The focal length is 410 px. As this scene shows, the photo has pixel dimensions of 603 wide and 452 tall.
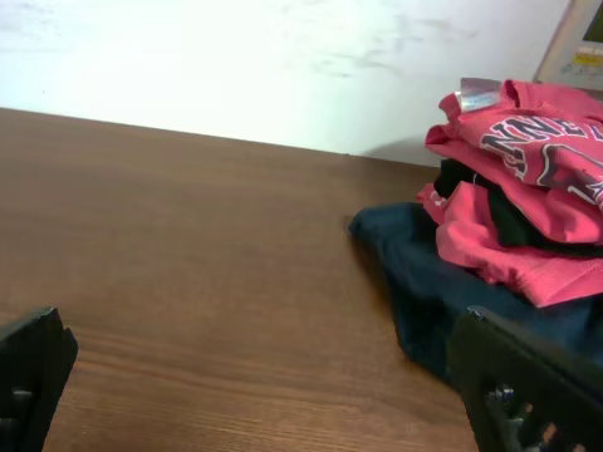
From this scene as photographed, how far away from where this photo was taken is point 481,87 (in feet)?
1.316

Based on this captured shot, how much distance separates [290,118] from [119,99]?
0.254m

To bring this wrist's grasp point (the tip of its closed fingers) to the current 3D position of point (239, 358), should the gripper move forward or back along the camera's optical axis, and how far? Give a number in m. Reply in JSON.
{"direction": "forward", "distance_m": 0.202}

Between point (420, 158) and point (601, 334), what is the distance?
1.223 ft

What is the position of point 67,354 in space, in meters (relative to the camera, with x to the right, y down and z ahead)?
(-0.056, 0.031, 0.091)

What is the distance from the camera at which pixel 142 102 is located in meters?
0.578

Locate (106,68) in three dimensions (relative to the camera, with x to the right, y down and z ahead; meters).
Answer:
(-0.277, -0.224, 0.550)

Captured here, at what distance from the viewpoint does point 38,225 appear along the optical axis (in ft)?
1.232

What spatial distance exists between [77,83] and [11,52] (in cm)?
9.6

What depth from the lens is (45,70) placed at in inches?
21.60

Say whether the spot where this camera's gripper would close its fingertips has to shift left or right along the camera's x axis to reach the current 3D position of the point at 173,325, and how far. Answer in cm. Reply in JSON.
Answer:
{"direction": "left", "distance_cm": 8.9}

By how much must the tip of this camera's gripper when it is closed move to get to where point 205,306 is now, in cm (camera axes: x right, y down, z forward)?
(-6.9, 3.2, 23.6)

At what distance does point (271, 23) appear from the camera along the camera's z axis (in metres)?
0.524

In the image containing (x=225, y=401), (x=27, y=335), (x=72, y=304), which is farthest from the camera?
(x=72, y=304)

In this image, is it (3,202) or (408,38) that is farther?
(408,38)

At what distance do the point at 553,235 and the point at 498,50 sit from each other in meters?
0.350

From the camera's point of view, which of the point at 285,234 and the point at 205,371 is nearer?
the point at 205,371

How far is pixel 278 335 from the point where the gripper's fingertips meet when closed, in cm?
23.2

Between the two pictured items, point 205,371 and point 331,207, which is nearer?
point 205,371

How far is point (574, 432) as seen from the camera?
6.5 centimetres

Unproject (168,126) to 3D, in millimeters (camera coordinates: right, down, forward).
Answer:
(-201, -152, 600)

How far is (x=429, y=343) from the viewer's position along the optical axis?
31.7 cm

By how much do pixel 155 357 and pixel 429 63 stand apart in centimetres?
49.5

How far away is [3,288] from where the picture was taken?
30.5cm

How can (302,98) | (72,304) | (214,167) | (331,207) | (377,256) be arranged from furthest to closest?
(302,98), (214,167), (331,207), (377,256), (72,304)

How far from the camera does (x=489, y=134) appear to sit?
0.360 meters

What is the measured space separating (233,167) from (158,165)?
0.317 ft
